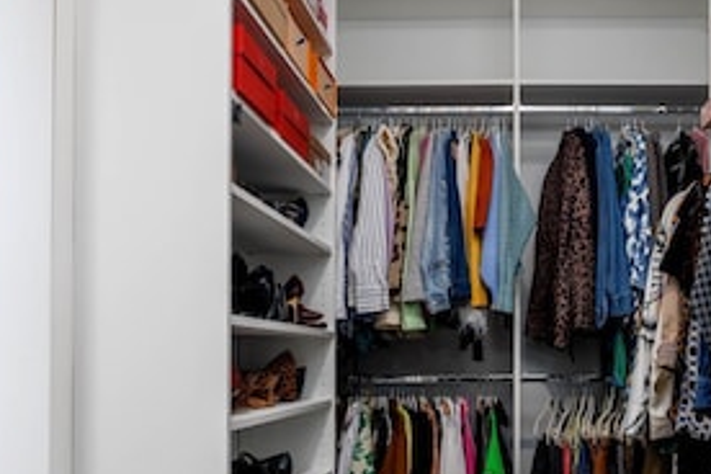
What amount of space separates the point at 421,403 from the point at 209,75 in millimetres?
1329

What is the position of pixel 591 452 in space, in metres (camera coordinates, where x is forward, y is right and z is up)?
(2.02, 0.78, -0.71)

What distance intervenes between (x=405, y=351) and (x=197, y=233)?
1422mm

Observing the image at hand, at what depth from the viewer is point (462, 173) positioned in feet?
7.63

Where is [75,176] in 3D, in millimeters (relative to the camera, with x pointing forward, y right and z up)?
(1412, -484, 90)

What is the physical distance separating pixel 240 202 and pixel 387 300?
76cm

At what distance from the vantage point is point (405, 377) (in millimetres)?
2523

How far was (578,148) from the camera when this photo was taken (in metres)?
2.27

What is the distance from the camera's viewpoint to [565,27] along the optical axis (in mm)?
2711

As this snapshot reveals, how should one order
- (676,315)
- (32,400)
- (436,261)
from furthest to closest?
1. (436,261)
2. (676,315)
3. (32,400)

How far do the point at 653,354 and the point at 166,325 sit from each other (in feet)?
3.68

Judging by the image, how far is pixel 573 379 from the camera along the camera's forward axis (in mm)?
2368

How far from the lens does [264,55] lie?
5.69 feet

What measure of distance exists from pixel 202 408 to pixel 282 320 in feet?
2.02

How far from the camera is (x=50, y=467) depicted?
1.25 meters

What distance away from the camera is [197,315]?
1338 millimetres

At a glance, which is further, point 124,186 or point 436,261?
point 436,261

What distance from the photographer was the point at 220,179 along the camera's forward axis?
1.39 meters

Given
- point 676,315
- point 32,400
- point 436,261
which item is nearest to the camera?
point 32,400

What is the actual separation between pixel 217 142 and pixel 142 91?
160mm

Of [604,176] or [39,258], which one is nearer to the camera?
[39,258]

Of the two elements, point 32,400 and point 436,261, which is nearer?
point 32,400

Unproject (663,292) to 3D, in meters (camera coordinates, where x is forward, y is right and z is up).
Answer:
(1.57, 0.78, -0.13)
